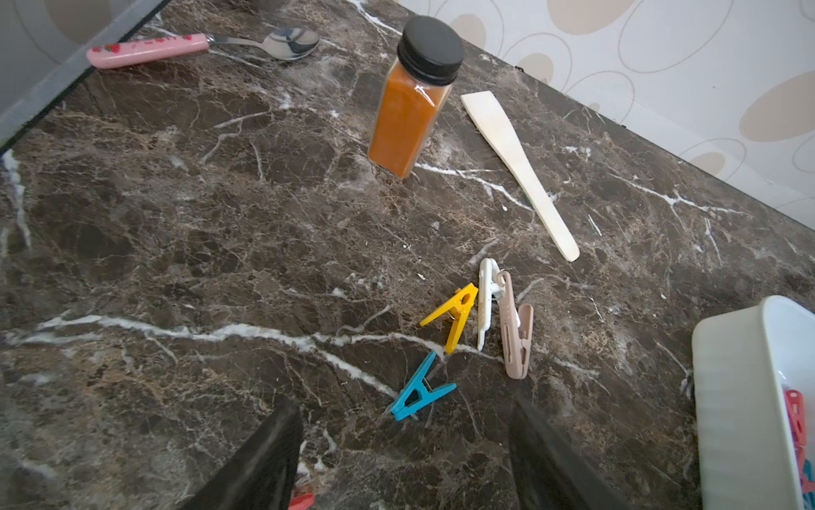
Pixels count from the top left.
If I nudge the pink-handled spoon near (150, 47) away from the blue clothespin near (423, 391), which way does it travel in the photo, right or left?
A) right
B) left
B)
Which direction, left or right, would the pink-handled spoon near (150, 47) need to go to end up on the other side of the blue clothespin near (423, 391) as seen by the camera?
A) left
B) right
B)
